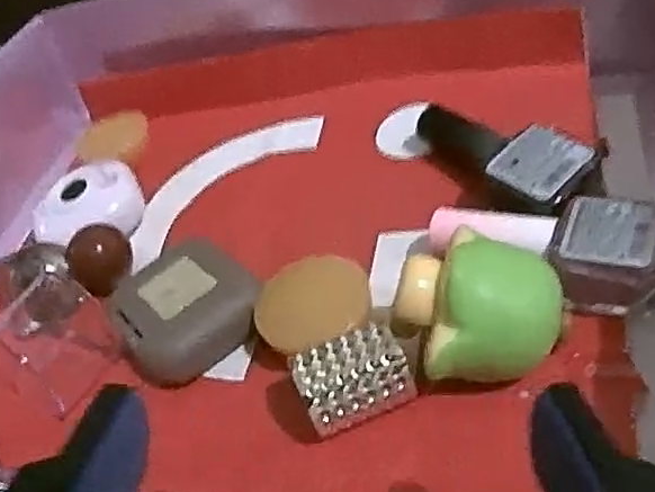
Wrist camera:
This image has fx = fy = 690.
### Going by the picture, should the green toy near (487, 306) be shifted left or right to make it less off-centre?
left

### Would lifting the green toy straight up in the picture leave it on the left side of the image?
no

